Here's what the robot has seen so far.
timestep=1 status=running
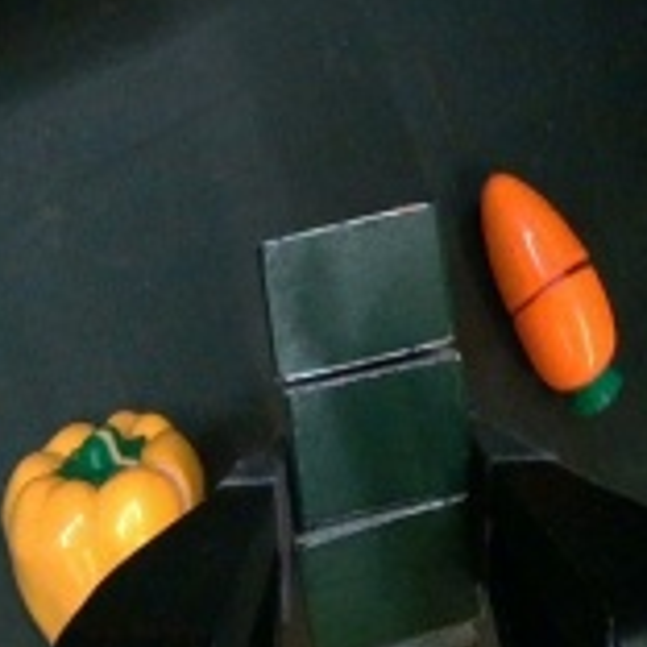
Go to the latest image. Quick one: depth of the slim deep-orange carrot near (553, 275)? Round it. roughly 10 in
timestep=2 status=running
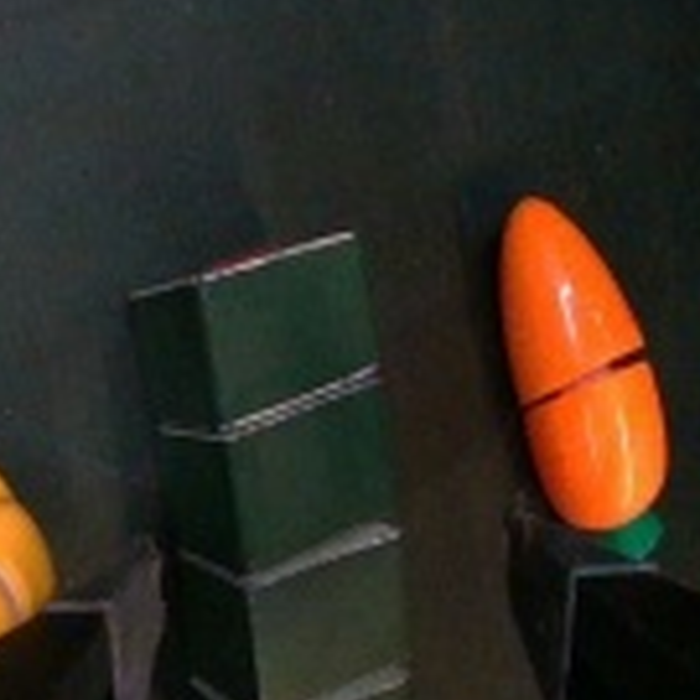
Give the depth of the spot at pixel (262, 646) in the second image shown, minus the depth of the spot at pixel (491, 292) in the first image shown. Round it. -5 in
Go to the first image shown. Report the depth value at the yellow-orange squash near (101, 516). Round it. roughly 6 in
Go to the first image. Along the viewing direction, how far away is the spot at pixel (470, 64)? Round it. roughly 11 in
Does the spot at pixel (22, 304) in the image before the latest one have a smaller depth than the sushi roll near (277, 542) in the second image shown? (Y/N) N
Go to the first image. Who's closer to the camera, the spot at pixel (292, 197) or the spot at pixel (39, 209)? the spot at pixel (39, 209)
